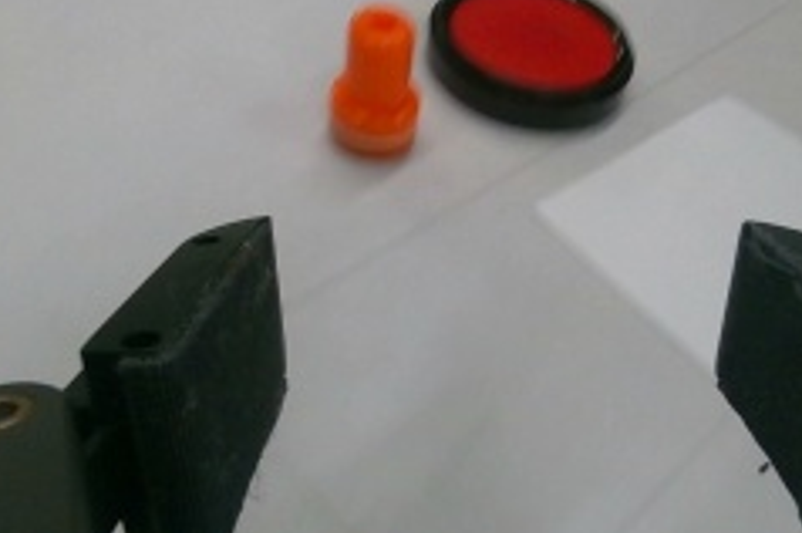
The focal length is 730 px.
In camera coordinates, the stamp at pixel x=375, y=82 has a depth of 19.5 cm.
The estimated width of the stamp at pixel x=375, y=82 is 2.2 cm.
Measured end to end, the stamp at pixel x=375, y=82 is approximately 4.0 cm.
